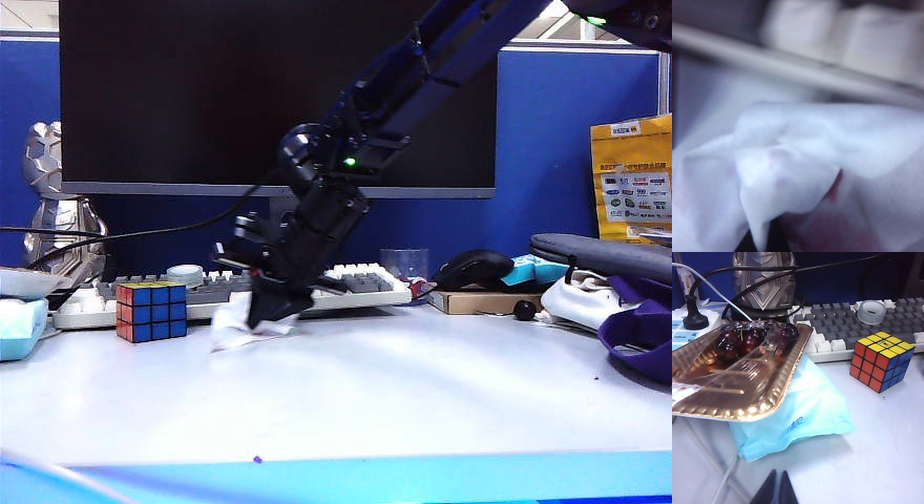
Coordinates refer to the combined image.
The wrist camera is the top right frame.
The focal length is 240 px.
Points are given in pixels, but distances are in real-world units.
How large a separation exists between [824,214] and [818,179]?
0.59 inches

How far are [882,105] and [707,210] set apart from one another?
9.1cm

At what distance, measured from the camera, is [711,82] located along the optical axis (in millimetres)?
125

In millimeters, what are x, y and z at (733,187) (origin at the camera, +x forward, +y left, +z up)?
(109, 29, -28)

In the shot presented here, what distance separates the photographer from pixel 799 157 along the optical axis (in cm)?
10.5

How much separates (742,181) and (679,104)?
2.28 inches

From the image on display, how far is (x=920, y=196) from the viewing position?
0.102 metres

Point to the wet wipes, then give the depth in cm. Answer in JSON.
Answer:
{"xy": [791, 157], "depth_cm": 10.5}

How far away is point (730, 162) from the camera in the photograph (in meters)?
0.113

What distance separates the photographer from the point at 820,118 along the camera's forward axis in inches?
4.09

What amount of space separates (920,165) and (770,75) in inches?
3.07

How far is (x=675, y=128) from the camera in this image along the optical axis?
0.126 metres

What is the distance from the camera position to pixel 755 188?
10.2cm

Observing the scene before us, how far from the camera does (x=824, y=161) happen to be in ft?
0.348

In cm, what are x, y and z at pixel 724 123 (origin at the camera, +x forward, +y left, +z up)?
(11.9, 3.7, 0.1)
